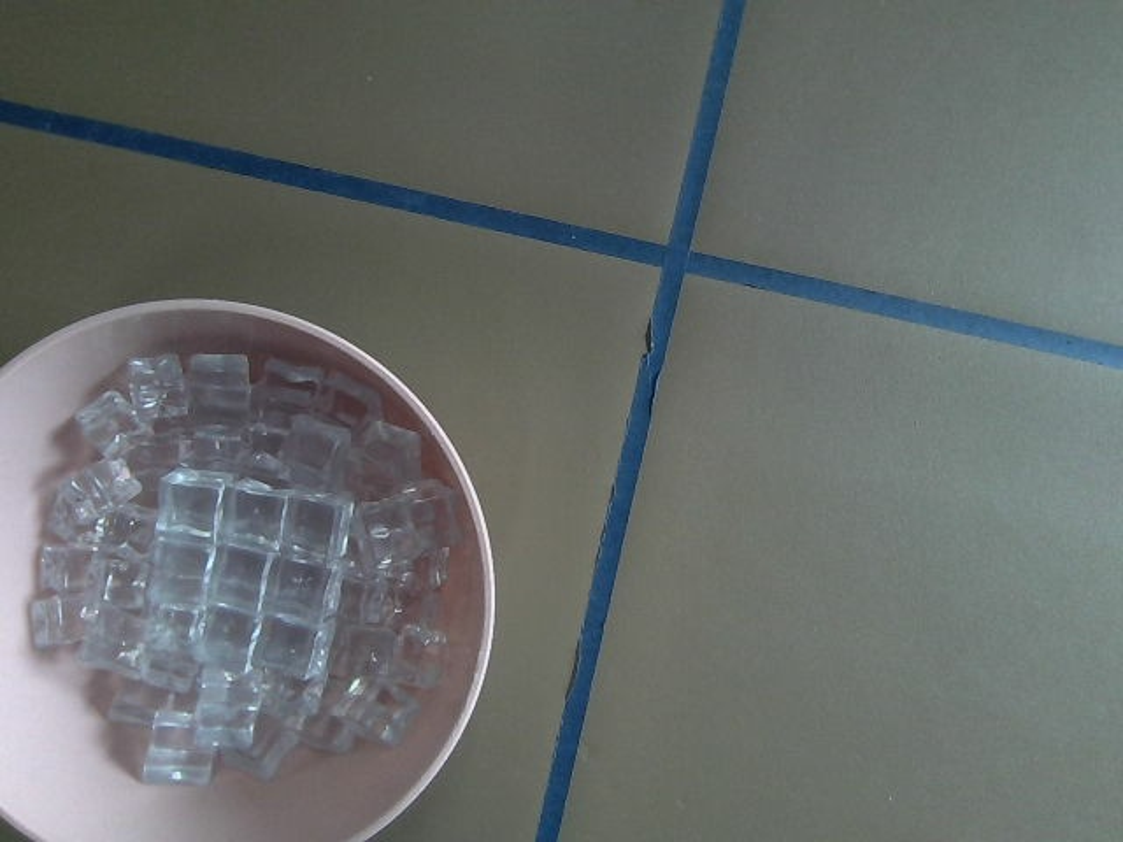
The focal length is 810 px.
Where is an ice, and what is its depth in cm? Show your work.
Pixel: (172, 762)
Edges: (178, 782), (180, 710)
Apparent size = sqrt((180 - 178)**2 + (782 - 710)**2) = 72 px
Physical size ~ 2.8 cm
Depth = focal length * physical size / apparent size = 810 * 2.8 / 72 = 31.5 cm
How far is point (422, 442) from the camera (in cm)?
32.1
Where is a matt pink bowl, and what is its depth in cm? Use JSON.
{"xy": [67, 772], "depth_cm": 30.5}
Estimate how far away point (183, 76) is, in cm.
36.5
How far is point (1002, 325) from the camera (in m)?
0.371
